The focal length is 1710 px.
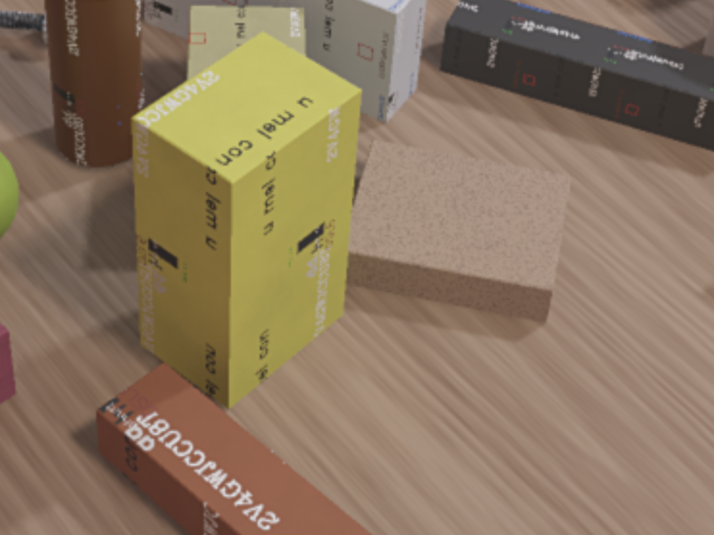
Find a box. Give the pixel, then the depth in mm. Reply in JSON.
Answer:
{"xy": [243, 214], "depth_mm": 791}

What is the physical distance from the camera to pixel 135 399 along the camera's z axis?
2.759 ft

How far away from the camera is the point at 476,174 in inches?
38.63

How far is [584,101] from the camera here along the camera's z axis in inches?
41.62

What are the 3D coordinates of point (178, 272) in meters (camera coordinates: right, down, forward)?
(-0.088, 0.002, 0.843)

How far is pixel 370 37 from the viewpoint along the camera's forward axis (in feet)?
3.31

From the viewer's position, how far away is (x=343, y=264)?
35.54 inches

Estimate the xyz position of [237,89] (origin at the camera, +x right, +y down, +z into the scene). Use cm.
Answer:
(-5.7, -8.5, 81.2)

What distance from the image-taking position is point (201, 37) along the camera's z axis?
98.6cm

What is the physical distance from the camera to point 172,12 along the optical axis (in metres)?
1.08

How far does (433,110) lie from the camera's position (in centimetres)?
105.8
